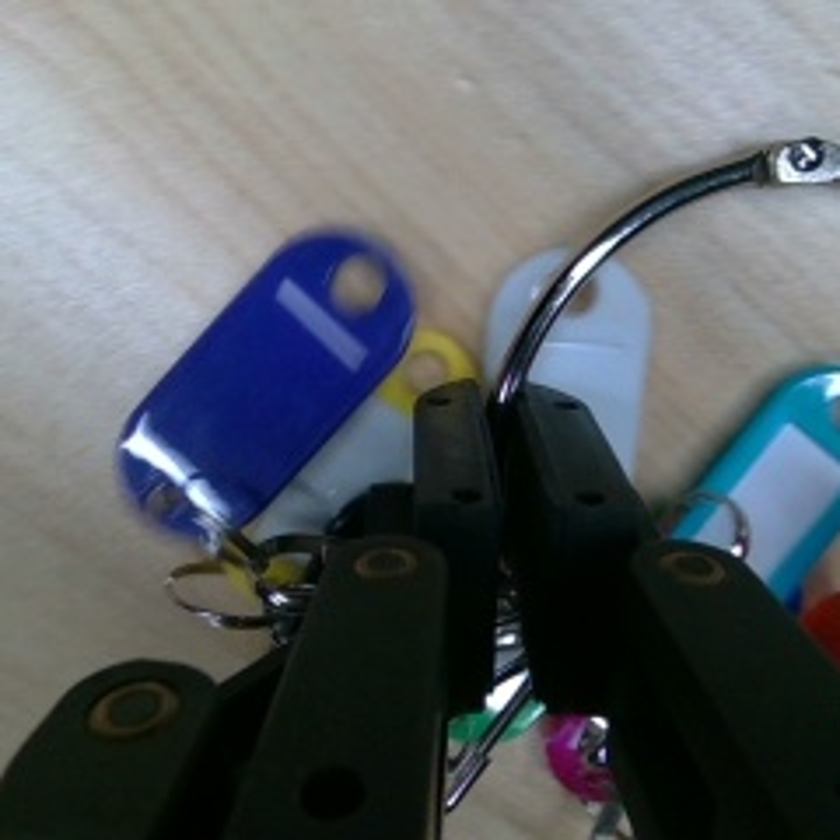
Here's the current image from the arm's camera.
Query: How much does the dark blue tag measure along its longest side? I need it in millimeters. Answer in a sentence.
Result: In real life, the dark blue tag is about 50 mm long.
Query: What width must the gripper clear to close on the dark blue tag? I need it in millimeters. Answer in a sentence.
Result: Width-wise, the dark blue tag comes in at 21 mm.
